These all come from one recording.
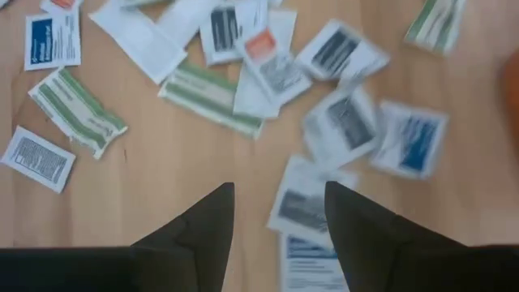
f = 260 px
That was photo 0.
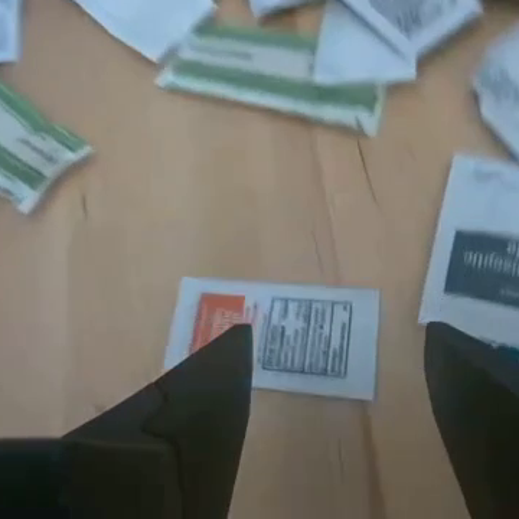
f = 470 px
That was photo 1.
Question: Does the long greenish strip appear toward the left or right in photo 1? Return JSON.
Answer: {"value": "right"}

